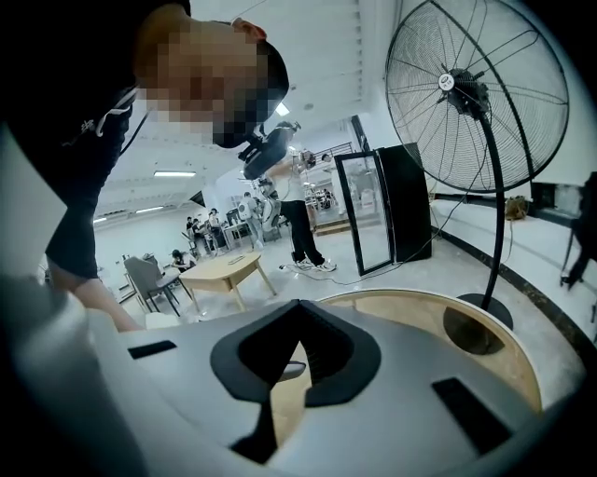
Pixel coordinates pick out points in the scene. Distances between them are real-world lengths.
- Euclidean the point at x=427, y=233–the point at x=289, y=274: 161 centimeters.
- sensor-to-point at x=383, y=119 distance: 208 centimeters.
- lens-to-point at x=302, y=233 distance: 157 centimeters.
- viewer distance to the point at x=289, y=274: 178 centimeters.
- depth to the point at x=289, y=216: 156 centimeters.
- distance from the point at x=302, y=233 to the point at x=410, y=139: 239 centimeters.
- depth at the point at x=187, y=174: 334 centimeters.
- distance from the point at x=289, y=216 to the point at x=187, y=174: 399 centimeters.
